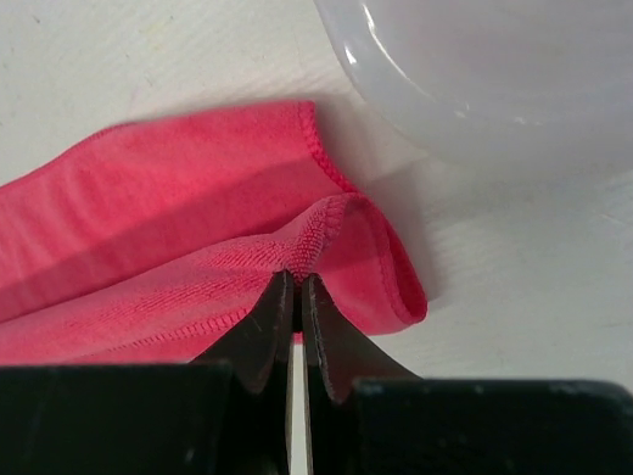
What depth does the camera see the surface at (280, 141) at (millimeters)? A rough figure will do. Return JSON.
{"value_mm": 206}
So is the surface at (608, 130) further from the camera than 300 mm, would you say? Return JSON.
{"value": false}
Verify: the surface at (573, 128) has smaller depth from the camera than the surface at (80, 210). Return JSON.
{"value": true}
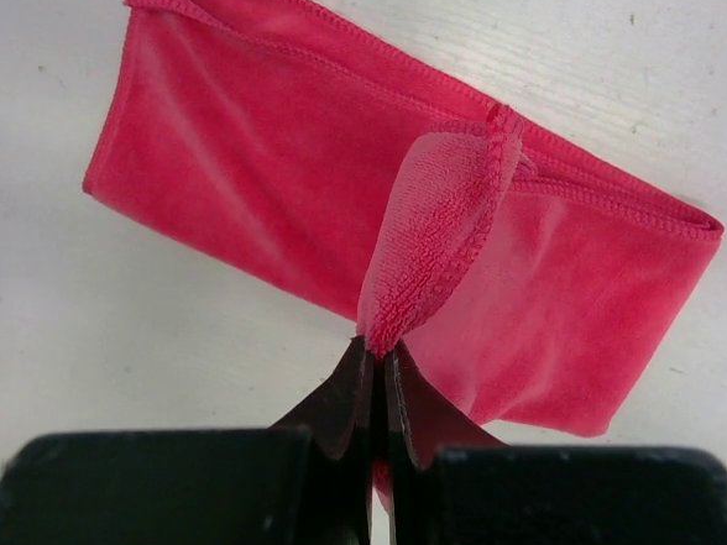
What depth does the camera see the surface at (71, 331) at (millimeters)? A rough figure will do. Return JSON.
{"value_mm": 333}
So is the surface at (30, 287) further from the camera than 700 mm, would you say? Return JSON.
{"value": false}
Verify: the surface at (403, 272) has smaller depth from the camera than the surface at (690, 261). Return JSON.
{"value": true}
